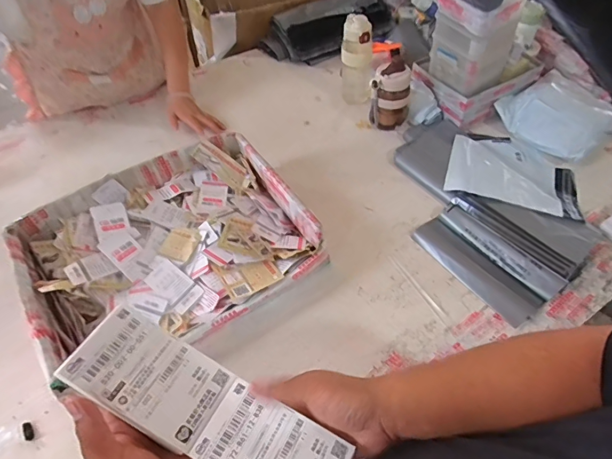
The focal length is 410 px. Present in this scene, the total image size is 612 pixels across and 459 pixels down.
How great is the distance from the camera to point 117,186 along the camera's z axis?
2.704 feet

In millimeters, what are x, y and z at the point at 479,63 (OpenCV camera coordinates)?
(394, -375, 911)

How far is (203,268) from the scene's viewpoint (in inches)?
29.05

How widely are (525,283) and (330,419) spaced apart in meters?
0.541

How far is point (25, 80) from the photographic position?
109.6cm

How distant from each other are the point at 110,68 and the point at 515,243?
1.033 meters

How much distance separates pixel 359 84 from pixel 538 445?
971mm

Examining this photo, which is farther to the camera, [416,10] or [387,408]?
[416,10]

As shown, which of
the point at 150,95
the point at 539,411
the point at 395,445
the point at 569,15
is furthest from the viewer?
the point at 569,15

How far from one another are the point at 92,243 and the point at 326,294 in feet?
1.424

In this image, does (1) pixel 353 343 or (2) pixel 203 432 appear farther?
(1) pixel 353 343

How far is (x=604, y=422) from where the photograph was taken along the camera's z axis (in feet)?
0.885

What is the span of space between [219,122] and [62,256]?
50.5 cm

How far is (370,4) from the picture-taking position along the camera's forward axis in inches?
51.78

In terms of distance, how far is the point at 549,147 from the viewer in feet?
3.177

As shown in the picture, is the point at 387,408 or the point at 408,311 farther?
the point at 408,311

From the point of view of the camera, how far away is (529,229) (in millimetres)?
805

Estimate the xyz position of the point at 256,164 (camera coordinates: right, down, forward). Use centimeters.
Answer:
(-9.9, -13.2, 84.5)

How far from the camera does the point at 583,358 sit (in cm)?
35.0

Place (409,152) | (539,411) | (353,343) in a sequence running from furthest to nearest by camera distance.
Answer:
(409,152), (353,343), (539,411)

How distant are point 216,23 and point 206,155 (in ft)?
1.927

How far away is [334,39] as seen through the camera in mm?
1226

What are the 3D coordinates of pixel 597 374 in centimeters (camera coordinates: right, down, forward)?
(25.3, 12.6, 34.2)
